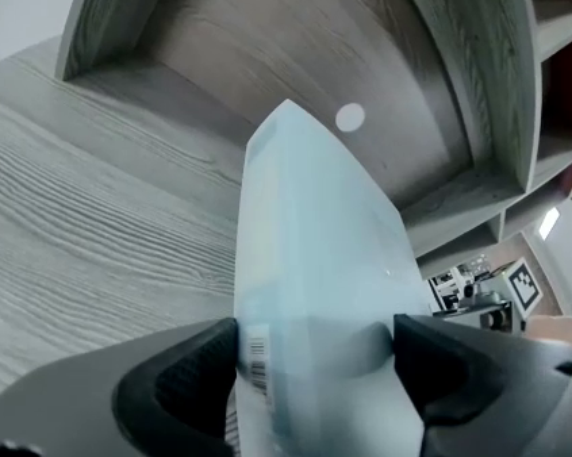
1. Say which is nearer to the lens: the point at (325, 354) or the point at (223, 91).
The point at (325, 354)
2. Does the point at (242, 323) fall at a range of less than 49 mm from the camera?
No
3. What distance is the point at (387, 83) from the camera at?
239 mm
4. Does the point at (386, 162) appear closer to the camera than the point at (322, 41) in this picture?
No
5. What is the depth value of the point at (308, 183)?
95 mm
